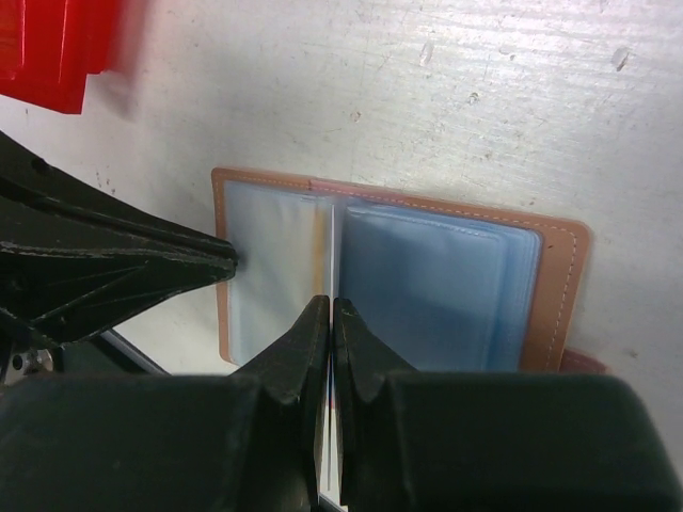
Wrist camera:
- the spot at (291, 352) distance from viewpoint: 9 cm
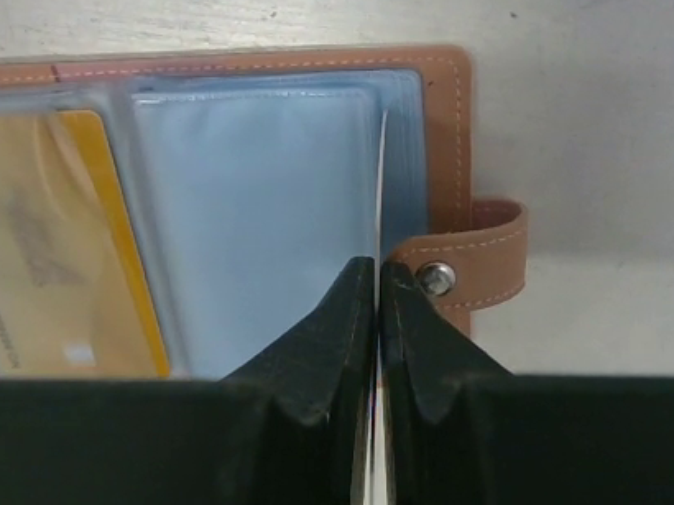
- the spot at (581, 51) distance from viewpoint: 14 cm
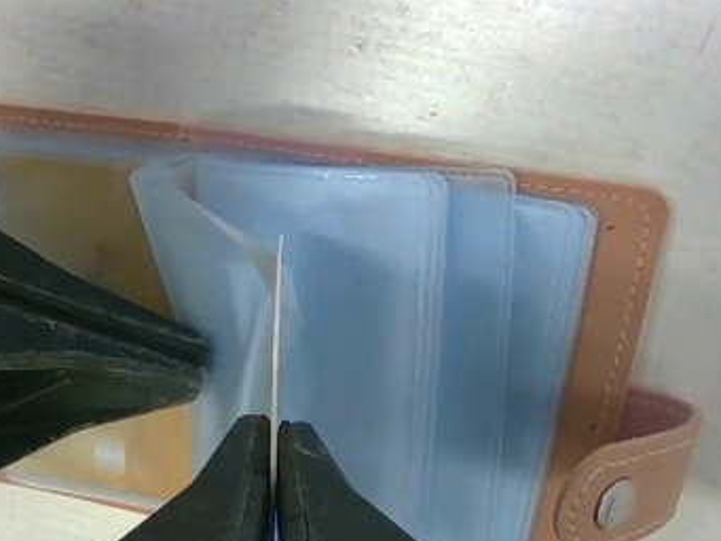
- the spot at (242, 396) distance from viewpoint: 18 cm
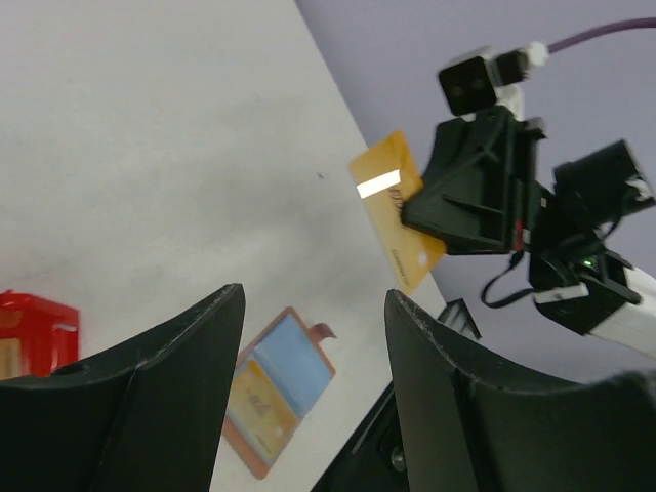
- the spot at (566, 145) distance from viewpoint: 63 cm
